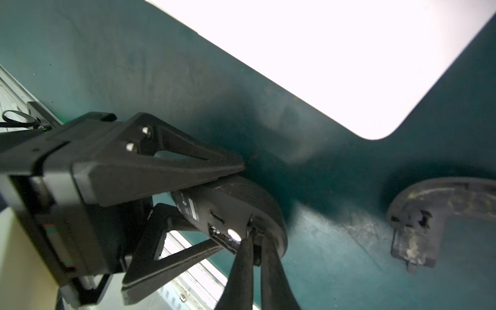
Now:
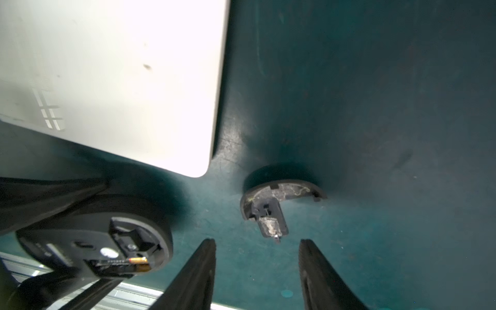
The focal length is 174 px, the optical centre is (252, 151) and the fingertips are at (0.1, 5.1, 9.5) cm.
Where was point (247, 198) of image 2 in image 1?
[410, 192]
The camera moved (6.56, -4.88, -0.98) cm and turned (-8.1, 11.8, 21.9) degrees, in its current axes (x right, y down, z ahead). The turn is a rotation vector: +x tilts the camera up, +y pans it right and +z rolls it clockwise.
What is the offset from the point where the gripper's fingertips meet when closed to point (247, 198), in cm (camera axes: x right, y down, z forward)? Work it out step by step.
Same point in image 1: (410, 192)
Lens distortion: small
Without the rotation = (410, 192) rotated by (8.1, -11.8, -21.9) degrees = (354, 117)
Shift in x = 354 - 247 = 107 px
Pixels from centre = 354 - 252 = 102 px
Depth = (focal length * move right - pixels from centre * move ahead) / shift = (174 * 6.56 - 102 * (-0.98)) / 107 = (1141.44 - (-99.96)) / 107 = 1241.4 / 107 = 11.6 cm
Right of the camera: about -0.3 cm
Down from the camera: about 2.9 cm
Offset = (right, down, depth) - fingertips = (-0.3, 2.9, 11.6) - (0.1, 5.1, 9.5) = (-0.4, -2.2, 2.1) cm
If I closed now, would that point be between the fingertips? no
